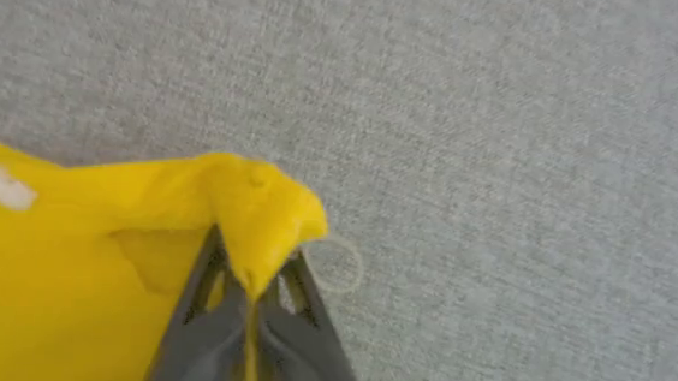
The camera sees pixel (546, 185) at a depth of 6 inches.
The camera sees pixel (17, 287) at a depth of 4 inches.
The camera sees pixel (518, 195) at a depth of 6 inches.
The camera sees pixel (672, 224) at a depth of 6 inches.
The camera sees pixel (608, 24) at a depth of 6 inches.
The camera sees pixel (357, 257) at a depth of 5 inches.
